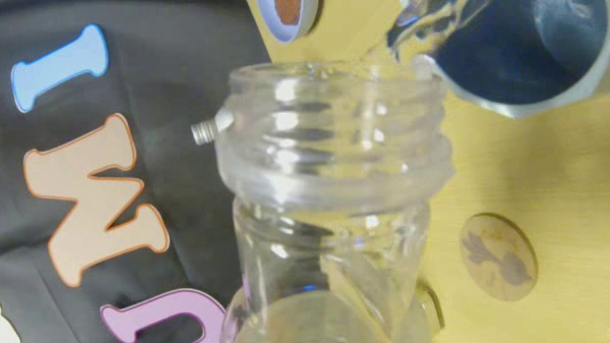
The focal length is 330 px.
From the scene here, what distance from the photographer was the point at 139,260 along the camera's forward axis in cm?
65.1

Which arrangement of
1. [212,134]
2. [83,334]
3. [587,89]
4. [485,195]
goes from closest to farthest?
[587,89] → [485,195] → [212,134] → [83,334]

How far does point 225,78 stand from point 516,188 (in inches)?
25.25

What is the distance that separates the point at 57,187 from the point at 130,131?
23.6 cm

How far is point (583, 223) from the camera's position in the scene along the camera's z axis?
16.2cm

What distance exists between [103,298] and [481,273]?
0.773 m

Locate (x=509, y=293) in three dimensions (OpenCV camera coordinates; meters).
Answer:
(0.188, 0.123, 0.244)

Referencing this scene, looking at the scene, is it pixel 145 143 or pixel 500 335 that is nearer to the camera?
pixel 500 335

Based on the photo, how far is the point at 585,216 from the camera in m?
0.160

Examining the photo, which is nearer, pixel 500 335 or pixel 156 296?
pixel 500 335

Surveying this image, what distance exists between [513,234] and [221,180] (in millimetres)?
584

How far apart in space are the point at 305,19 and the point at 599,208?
1.229 feet

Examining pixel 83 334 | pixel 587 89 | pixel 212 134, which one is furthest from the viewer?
pixel 83 334

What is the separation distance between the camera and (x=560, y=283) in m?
0.188

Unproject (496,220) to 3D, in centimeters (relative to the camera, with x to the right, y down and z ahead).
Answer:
(16.0, 4.2, 24.3)

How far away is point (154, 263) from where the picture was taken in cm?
65.8

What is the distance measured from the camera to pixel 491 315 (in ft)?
0.888

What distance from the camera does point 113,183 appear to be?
647mm

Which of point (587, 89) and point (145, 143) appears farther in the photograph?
point (145, 143)

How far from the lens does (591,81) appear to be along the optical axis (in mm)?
64

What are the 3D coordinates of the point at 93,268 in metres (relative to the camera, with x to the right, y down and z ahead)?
(-0.495, 0.232, 0.625)

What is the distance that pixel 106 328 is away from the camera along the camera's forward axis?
620 millimetres

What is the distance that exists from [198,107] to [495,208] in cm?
62.3
